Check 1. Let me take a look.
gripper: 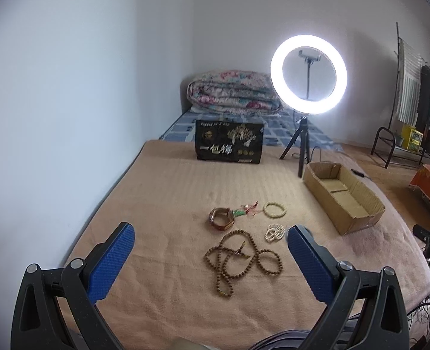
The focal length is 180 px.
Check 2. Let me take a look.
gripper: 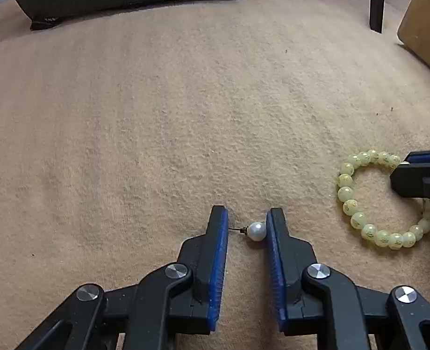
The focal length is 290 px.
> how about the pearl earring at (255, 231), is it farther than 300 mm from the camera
no
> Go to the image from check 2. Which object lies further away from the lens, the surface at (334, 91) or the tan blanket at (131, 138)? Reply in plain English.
Between the surface at (334, 91) and the tan blanket at (131, 138), the more distant from the lens is the surface at (334, 91).
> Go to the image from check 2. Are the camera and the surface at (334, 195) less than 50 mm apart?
no
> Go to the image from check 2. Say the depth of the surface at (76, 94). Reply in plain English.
Seen from the camera, the surface at (76, 94) lies at a depth of 171 mm.
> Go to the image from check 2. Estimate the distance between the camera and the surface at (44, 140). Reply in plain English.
The surface at (44, 140) sits 149 mm from the camera.
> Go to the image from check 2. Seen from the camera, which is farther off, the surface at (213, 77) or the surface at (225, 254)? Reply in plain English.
Measured from the camera, the farther of the surface at (213, 77) and the surface at (225, 254) is the surface at (213, 77).
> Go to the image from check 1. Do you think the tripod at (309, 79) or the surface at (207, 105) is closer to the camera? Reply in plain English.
Out of the tripod at (309, 79) and the surface at (207, 105), closest to the camera is the tripod at (309, 79).
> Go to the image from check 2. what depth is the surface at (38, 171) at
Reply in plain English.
From the lens, the surface at (38, 171) is about 138 mm away.
